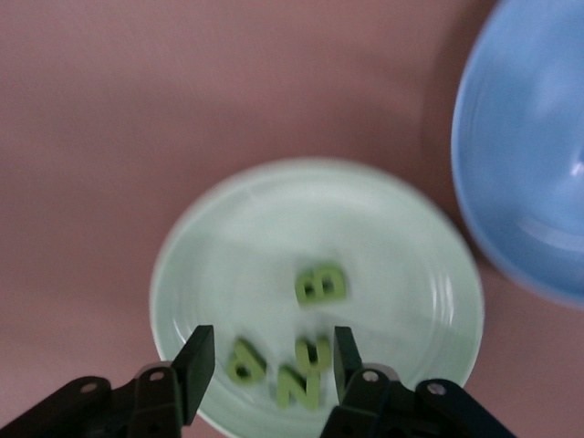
If you measured straight from point <211, 154> to the pale green plate seen at <275, 220> with a ruler, what would you get (mm)? Tell me briefly.
Best guess: 56 mm.

If you measured straight from point <391, 327> to point <53, 232> with a ruler, what would you get (mm)? Tell me briefly.
Best guess: 235 mm.

If you measured straight from point <338, 230> to point <231, 314> with a ruler, what would you get (mm)? Tell me briefly.
Best guess: 93 mm.

If you measured straight from point <290, 342> to point <235, 105> with a ruler, what would you get (mm)? Tell me briefly.
Best guess: 158 mm.

is the pale green plate seen at <275, 220> closer than 400 mm to the camera
Yes

